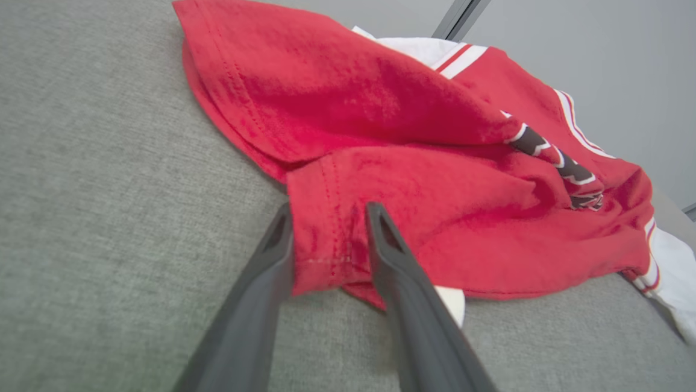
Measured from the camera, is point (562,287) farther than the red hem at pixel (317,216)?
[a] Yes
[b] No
a
